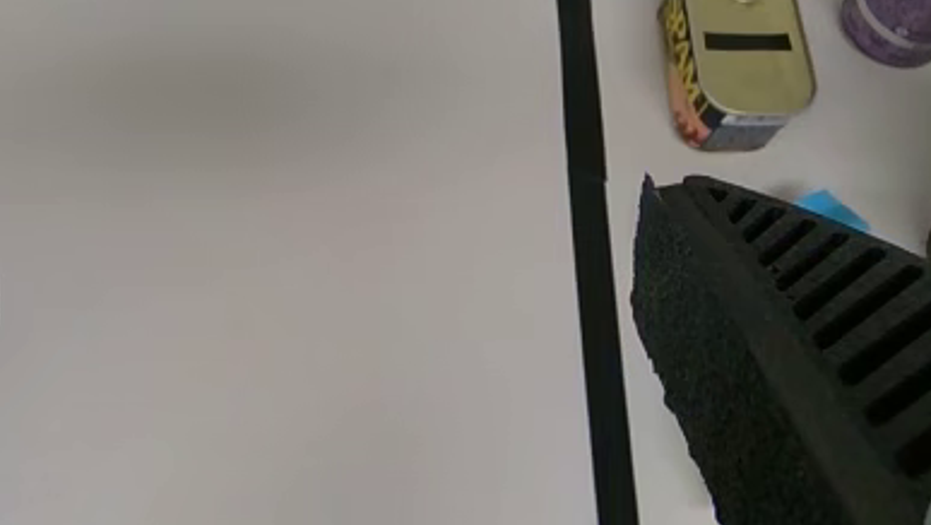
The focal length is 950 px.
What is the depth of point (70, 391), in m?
0.43
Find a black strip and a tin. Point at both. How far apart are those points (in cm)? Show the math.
Black strip: at (580, 63), depth ≈ 50.3 cm
Tin: at (730, 25), depth ≈ 46.0 cm
Difference in the image plane ≈ 6.6 cm
Depth difference = 50.3 - 46.0 = 4.3 cm
Straight-line distance = √(difference in the image plane² + depth difference²) = √(6.6² + 4.3²) = 7.9 cm
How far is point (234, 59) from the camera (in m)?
0.50
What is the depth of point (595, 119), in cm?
48.9
